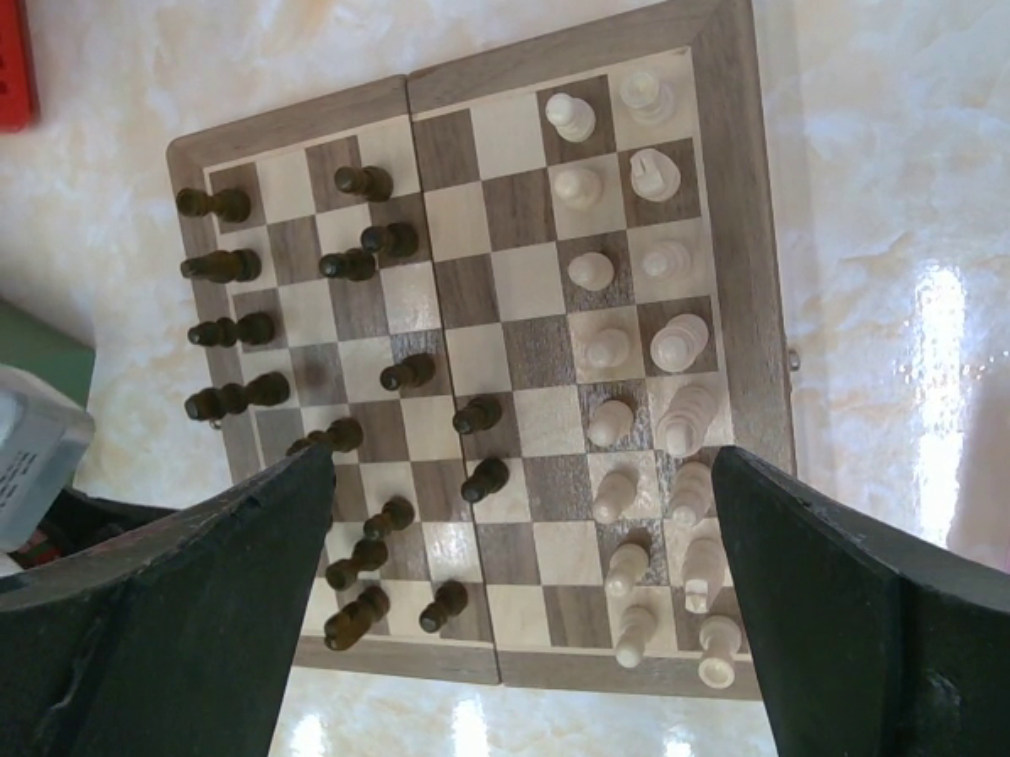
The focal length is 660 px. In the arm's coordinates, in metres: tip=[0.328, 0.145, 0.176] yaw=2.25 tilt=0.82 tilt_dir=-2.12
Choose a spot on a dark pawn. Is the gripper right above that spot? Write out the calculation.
Dark pawn: at (490, 475)
Where the gripper would land: (638, 384)
Error right in the picture ≈ -0.063 m
Error up in the picture ≈ -0.043 m
Picture right, in the arm's axes = (cos(yaw), sin(yaw)) = (cos(2.25), sin(2.25)) = (-0.628, 0.778)
Picture up, in the arm's axes = (-sin(yaw), cos(yaw)) = (-0.778, -0.628)
Move = error right × picture right + error up × picture up = -0.063 × (-0.628, 0.778) + (-0.043) × (-0.778, -0.628) = (0.073, -0.022) m
Target = tip + move = (0.328, 0.145) + (0.073, -0.022) = (0.401, 0.123) m
Length of the move = √(0.073² + (-0.022)²) = 0.076 m
Lined up (within 0.02 m)? 0.076 ≥ 0.02, so no
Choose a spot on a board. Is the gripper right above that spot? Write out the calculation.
Board: at (485, 298)
Where the gripper would land: (638, 384)
Error right in the picture ≈ -0.068 m
Error up in the picture ≈ 0.035 m
Picture right, in the arm's axes = (cos(yaw), sin(yaw)) = (cos(2.25), sin(2.25)) = (-0.628, 0.778)
Picture up, in the arm's axes = (-sin(yaw), cos(yaw)) = (-0.778, -0.628)
Move = error right × picture right + error up × picture up = -0.068 × (-0.628, 0.778) + 0.035 × (-0.778, -0.628) = (0.015, -0.075) m
Target = tip + move = (0.328, 0.145) + (0.015, -0.075) = (0.343, 0.070) m
Length of the move = √(0.015² + (-0.075)²) = 0.076 m
Lined up (within 0.02 m)? 0.076 ≥ 0.02, so no
